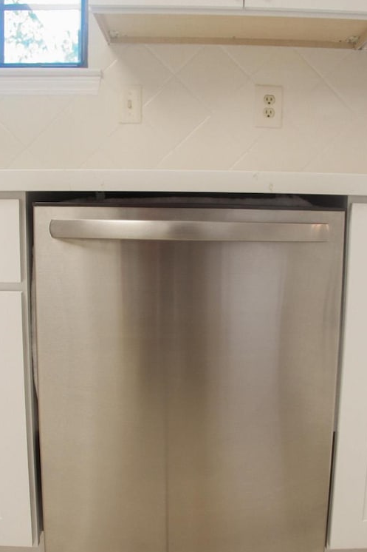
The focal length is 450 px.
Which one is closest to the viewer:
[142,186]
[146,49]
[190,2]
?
[142,186]

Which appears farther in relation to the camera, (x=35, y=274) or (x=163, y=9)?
(x=163, y=9)

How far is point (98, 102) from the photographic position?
4.63ft

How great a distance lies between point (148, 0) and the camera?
3.64 ft

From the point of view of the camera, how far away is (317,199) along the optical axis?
3.34ft

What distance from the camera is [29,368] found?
3.04 feet

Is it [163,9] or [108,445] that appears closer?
[108,445]

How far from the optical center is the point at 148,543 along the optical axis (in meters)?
0.94

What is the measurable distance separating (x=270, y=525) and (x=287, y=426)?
0.73 ft

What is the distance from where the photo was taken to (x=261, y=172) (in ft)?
2.89

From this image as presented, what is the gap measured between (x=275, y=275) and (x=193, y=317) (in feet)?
0.59

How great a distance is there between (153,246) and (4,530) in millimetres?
694

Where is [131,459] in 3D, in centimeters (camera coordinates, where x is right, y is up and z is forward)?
(-11, -38, 91)

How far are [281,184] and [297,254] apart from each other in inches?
5.5

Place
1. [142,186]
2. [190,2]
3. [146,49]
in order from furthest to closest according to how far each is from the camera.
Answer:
[146,49], [190,2], [142,186]

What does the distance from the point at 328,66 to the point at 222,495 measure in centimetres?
126

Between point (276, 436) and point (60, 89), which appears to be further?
point (60, 89)

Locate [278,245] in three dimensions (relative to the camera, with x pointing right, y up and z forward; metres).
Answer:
(0.19, 0.06, 0.87)

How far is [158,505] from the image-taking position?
36.5 inches

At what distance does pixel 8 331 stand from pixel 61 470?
1.01 ft

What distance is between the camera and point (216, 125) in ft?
4.65

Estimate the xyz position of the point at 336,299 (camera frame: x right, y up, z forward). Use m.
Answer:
(0.30, -0.05, 0.89)

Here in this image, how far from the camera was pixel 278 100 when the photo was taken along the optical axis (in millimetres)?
1414
